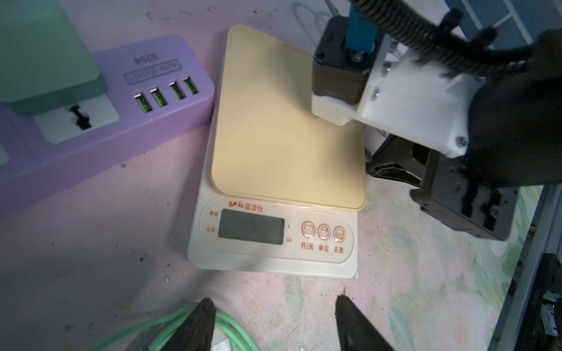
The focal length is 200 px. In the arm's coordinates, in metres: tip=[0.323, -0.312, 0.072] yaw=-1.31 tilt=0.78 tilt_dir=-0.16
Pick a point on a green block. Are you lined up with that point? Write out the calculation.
Green block: at (45, 60)
Spot straight below the gripper: (246, 277)
Error right in the picture ≈ -0.104 m
Error up in the picture ≈ 0.098 m
Picture right, in the arm's axes = (cos(yaw), sin(yaw)) = (cos(-1.31), sin(-1.31)) = (0.258, -0.966)
Picture up, in the arm's axes = (-sin(yaw), cos(yaw)) = (0.966, 0.258)
Move = error right × picture right + error up × picture up = -0.104 × (0.258, -0.966) + 0.098 × (0.966, 0.258) = (0.068, 0.126) m
New position = tip + move = (0.323, -0.312) + (0.068, 0.126) = (0.391, -0.186) m
Length of the move = √(0.068² + 0.126²) = 0.143 m
Lined up (within 0.02 m)? 0.143 ≥ 0.02, so no
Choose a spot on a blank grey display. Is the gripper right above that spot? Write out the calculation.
Blank grey display: at (250, 226)
Spot straight below the gripper: (246, 277)
Error right in the picture ≈ -0.002 m
Error up in the picture ≈ 0.034 m
Picture right, in the arm's axes = (cos(yaw), sin(yaw)) = (cos(-1.31), sin(-1.31)) = (0.258, -0.966)
Picture up, in the arm's axes = (-sin(yaw), cos(yaw)) = (0.966, 0.258)
Move = error right × picture right + error up × picture up = -0.002 × (0.258, -0.966) + 0.034 × (0.966, 0.258) = (0.032, 0.011) m
New position = tip + move = (0.323, -0.312) + (0.032, 0.011) = (0.355, -0.301) m
Length of the move = √(0.032² + 0.011²) = 0.034 m
Lined up (within 0.02 m)? 0.034 ≥ 0.02, so no
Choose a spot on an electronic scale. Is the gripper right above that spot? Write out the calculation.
Electronic scale: at (283, 121)
Spot straight below the gripper: (246, 277)
Error right in the picture ≈ 0.021 m
Error up in the picture ≈ 0.111 m
Picture right, in the arm's axes = (cos(yaw), sin(yaw)) = (cos(-1.31), sin(-1.31)) = (0.258, -0.966)
Picture up, in the arm's axes = (-sin(yaw), cos(yaw)) = (0.966, 0.258)
Move = error right × picture right + error up × picture up = 0.021 × (0.258, -0.966) + 0.111 × (0.966, 0.258) = (0.113, 0.008) m
New position = tip + move = (0.323, -0.312) + (0.113, 0.008) = (0.436, -0.304) m
Length of the move = √(0.113² + 0.008²) = 0.113 m
Lined up (within 0.02 m)? 0.113 ≥ 0.02, so no
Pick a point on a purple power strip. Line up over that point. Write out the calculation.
Purple power strip: at (121, 121)
Spot straight below the gripper: (246, 277)
Error right in the picture ≈ -0.082 m
Error up in the picture ≈ 0.089 m
Picture right, in the arm's axes = (cos(yaw), sin(yaw)) = (cos(-1.31), sin(-1.31)) = (0.258, -0.966)
Picture up, in the arm's axes = (-sin(yaw), cos(yaw)) = (0.966, 0.258)
Move = error right × picture right + error up × picture up = -0.082 × (0.258, -0.966) + 0.089 × (0.966, 0.258) = (0.065, 0.102) m
New position = tip + move = (0.323, -0.312) + (0.065, 0.102) = (0.388, -0.210) m
Length of the move = √(0.065² + 0.102²) = 0.121 m
Lined up before the move (within 0.02 m)? 0.121 ≥ 0.02, so no
